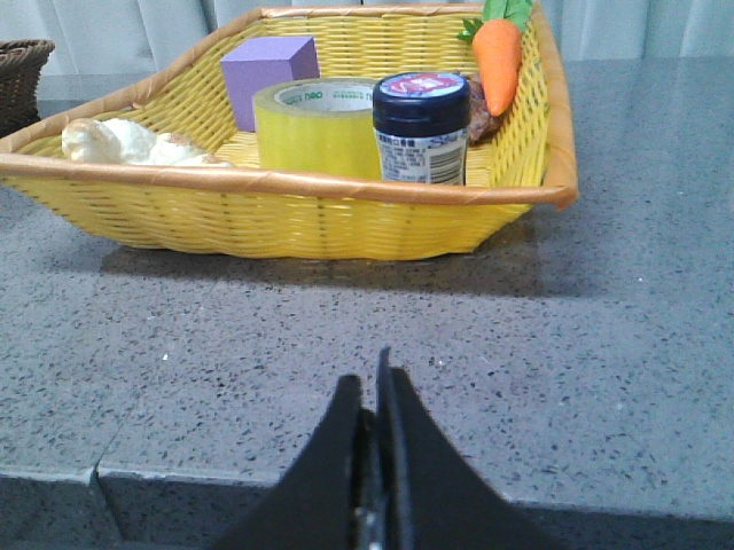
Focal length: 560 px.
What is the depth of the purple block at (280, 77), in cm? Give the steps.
Actual size ≈ 8.0 cm
Opposite edges: (227, 90), (318, 69)
Size in the image = sqrt((318 - 227)^2 + (90 - 69)^2) = 93 px
Distance = focal length * actual size / size in the image = 560 * 8.0 / 93 = 48.2 cm
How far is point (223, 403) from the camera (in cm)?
21.7
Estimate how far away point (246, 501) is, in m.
0.191
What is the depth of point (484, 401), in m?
0.211
